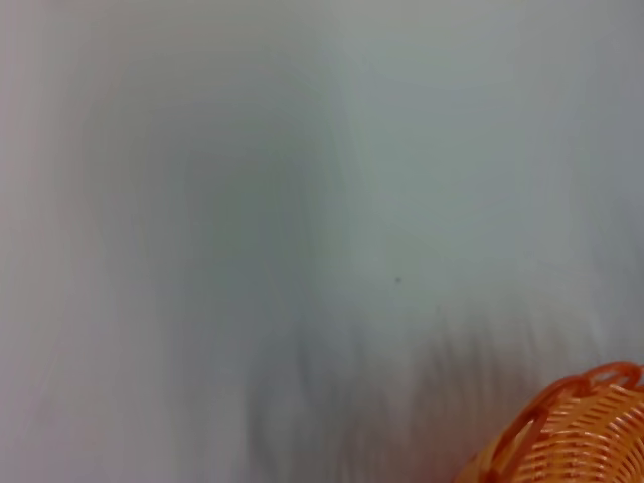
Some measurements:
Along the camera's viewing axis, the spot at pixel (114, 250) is 0.15 m out.
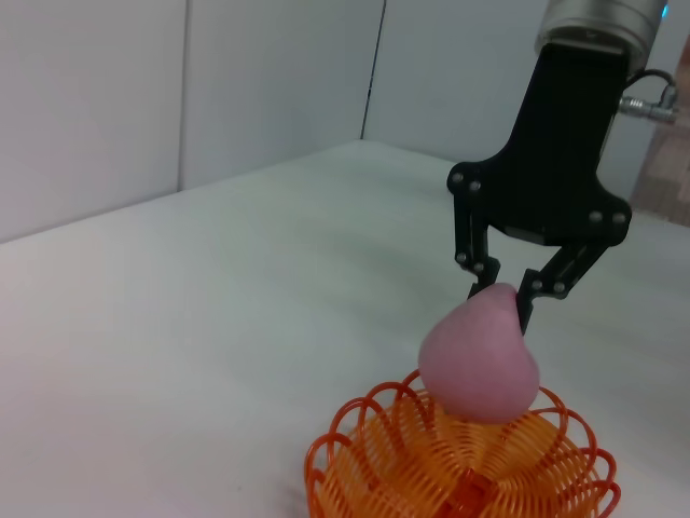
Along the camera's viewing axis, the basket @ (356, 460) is 0.29 m out.
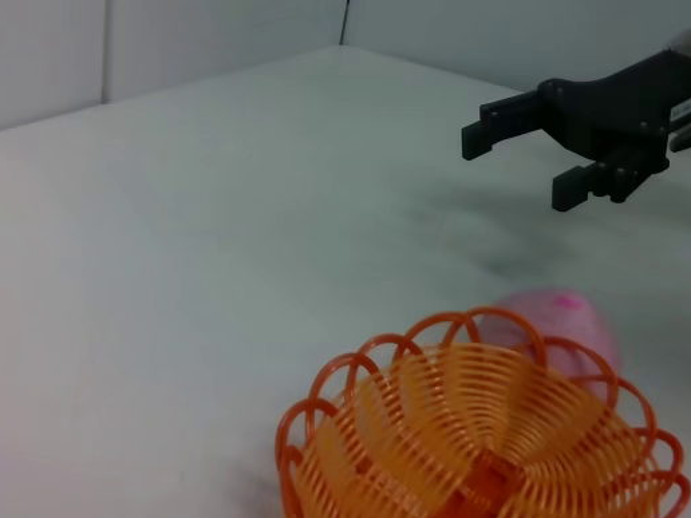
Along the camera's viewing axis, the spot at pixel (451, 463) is 0.30 m out.
